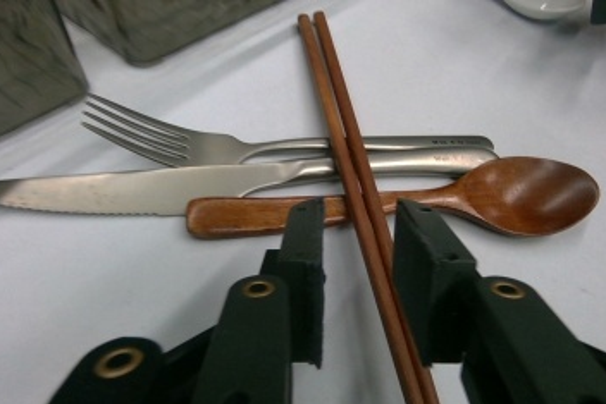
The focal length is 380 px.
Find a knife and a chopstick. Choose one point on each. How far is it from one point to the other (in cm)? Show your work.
Knife: pixel (140, 193), depth ≈ 14.7 cm
Chopstick: pixel (350, 159), depth ≈ 16.2 cm
Gap across the image ≈ 8.5 cm
Depth gap = 16.2 - 14.7 = 1.5 cm
Distance = sqrt(gap across the image^2 + depth gap^2) = sqrt(8.5^2 + 1.5^2) = 8.6 cm
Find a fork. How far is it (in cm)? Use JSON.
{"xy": [178, 146], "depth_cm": 16.2}
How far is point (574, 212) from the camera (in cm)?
16.7
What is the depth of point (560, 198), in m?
0.168
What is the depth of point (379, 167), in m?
0.175
